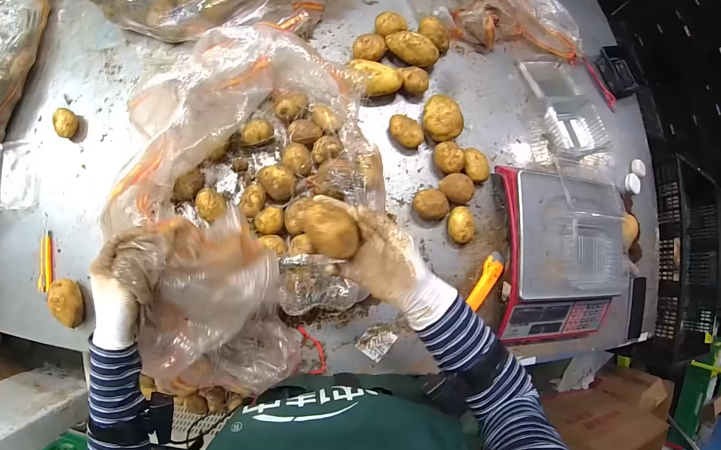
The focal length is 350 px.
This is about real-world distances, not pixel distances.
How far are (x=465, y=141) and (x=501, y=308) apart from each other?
327mm

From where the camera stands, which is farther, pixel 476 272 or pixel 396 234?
pixel 476 272

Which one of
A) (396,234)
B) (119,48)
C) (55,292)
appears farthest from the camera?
(119,48)

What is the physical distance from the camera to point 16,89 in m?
0.490

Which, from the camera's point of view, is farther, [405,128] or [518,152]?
[518,152]

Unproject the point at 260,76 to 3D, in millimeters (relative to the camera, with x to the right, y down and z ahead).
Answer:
(-165, -266, 553)

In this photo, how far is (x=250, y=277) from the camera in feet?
1.368

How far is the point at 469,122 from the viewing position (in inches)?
26.71

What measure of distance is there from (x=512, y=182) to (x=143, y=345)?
2.061 ft

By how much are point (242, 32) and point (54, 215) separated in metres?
0.565

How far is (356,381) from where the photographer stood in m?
0.498

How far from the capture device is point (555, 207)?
1.851 ft

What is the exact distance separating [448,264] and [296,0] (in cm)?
62.0

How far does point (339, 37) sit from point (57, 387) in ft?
5.529

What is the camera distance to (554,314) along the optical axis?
59.8 centimetres

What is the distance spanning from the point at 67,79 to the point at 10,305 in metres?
0.588

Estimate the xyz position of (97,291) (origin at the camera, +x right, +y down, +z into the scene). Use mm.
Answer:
(-267, 66, 276)

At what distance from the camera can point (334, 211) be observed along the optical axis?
14.32 inches

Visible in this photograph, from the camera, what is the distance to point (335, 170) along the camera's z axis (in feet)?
1.843

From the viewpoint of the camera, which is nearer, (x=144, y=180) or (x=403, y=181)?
(x=144, y=180)

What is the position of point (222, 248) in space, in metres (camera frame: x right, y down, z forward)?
(-0.173, 0.029, 0.411)

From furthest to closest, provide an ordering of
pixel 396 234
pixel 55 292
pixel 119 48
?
1. pixel 119 48
2. pixel 55 292
3. pixel 396 234

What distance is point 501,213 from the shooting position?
0.658m
